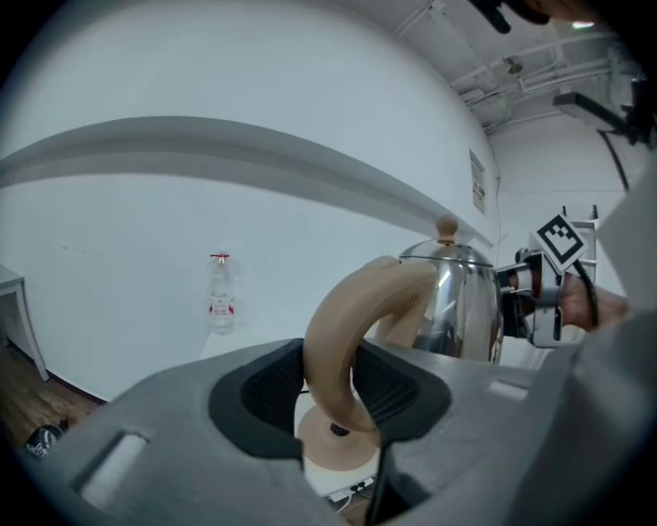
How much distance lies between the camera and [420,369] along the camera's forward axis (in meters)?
0.06

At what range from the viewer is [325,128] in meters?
0.41

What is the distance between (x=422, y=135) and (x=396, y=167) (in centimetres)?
24.7

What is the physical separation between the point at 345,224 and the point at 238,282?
1.412 ft

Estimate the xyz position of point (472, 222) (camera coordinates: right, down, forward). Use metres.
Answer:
(0.889, -0.256, 0.793)

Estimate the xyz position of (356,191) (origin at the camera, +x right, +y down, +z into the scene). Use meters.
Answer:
(0.108, -0.280, 0.594)

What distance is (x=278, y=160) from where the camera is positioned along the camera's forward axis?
472mm

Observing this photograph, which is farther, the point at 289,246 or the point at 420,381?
the point at 289,246

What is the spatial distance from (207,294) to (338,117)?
2.285 ft

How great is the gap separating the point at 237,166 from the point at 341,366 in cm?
58.2

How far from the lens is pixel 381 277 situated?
99 millimetres

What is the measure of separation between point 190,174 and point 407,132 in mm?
779

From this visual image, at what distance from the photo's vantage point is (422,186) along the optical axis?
58.1 cm

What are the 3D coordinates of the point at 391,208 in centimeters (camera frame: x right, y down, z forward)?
(27.9, -24.3, 66.8)

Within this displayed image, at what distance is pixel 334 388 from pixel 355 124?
63.2cm

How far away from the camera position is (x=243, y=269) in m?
0.49

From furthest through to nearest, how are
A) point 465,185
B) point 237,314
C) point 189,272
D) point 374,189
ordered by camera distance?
point 465,185 → point 374,189 → point 237,314 → point 189,272

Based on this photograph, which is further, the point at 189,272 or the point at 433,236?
the point at 433,236

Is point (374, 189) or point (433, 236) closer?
point (374, 189)

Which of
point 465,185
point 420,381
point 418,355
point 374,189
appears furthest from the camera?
point 465,185

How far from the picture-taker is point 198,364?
58 millimetres

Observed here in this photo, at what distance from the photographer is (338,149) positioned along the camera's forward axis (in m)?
0.43

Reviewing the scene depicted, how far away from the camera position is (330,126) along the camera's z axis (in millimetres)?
410
